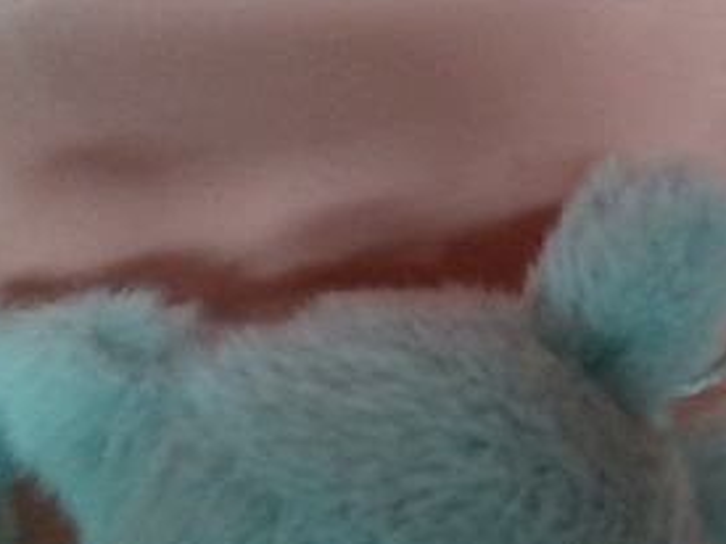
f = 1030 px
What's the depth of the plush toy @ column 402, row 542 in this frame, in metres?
0.091

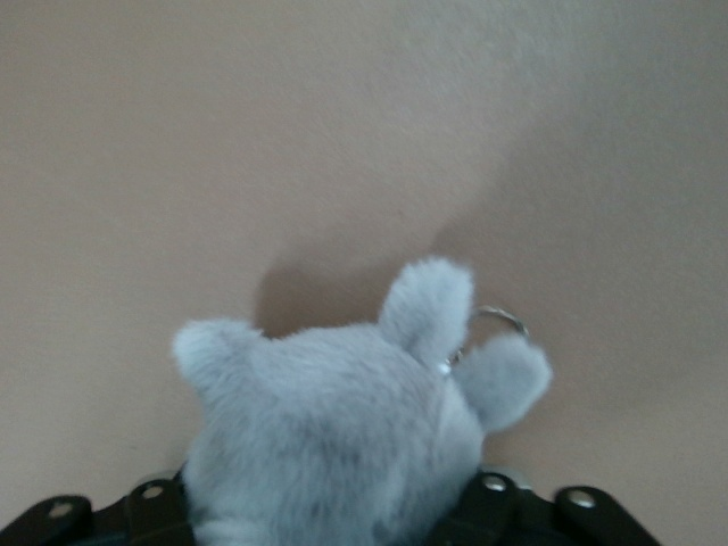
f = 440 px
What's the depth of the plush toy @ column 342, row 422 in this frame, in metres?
0.116

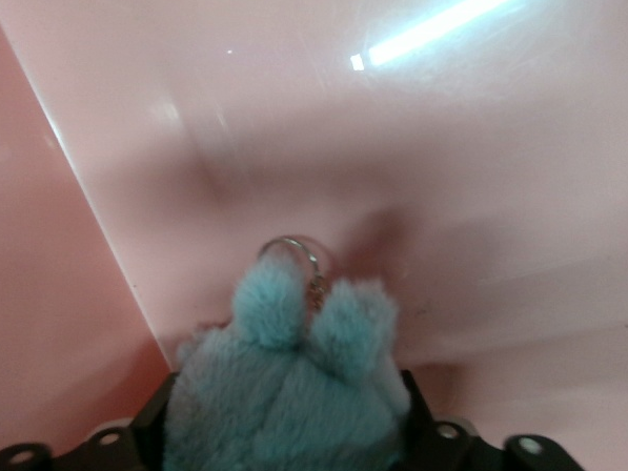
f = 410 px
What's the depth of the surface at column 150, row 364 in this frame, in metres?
0.180

